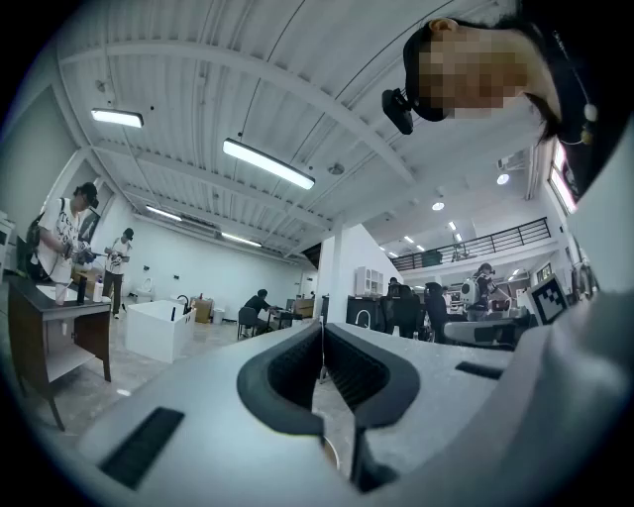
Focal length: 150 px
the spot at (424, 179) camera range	5.1 ft
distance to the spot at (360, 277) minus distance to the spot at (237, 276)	-2.4 ft
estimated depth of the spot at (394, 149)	4.7 ft
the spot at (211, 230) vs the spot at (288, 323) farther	The spot at (211, 230)
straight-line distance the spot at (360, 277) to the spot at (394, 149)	9.5 ft
